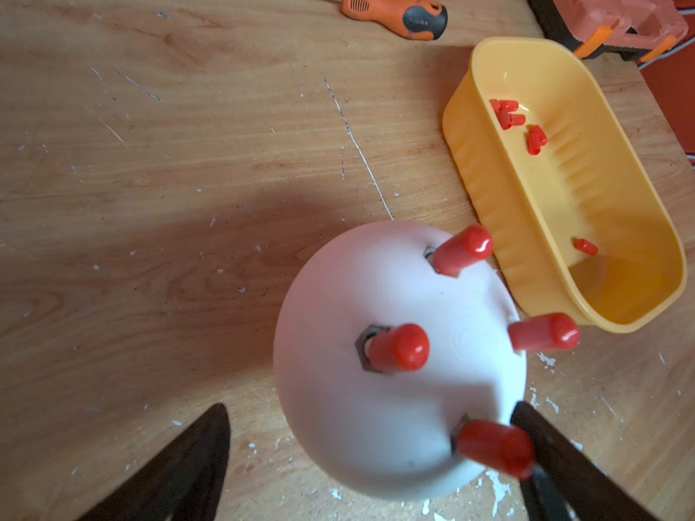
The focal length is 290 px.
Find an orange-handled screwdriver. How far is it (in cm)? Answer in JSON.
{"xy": [415, 18], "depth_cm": 28.9}
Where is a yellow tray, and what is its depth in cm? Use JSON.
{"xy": [577, 190], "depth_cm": 32.1}
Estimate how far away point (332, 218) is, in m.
0.224
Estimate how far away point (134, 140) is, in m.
0.191
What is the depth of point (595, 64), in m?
0.449
